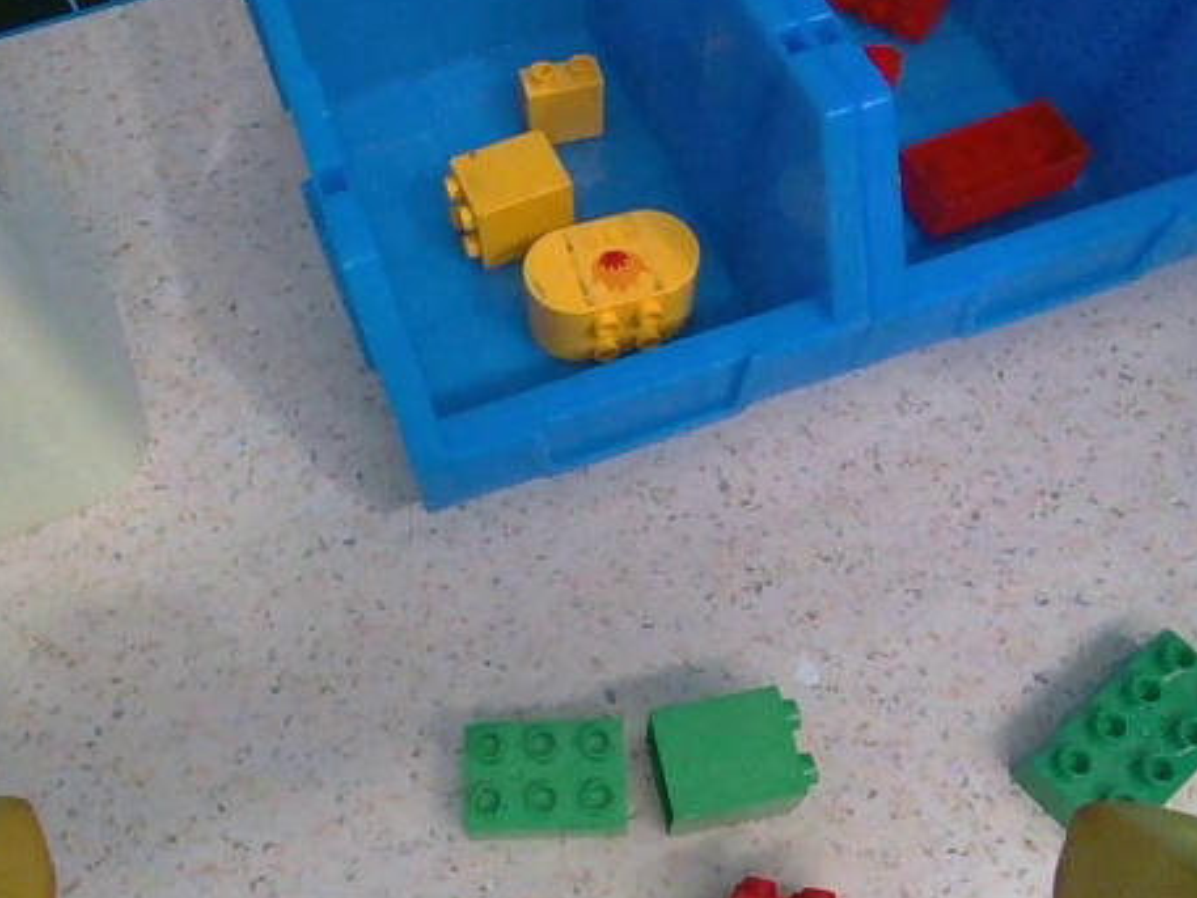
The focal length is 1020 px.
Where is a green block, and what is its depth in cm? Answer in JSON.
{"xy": [1169, 708], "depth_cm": 29.7}
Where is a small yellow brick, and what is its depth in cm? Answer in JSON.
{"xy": [512, 189], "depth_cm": 38.1}
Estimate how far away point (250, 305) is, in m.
0.409
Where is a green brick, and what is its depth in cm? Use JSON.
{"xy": [540, 778], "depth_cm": 29.9}
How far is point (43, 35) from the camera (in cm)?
49.3
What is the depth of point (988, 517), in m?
0.348
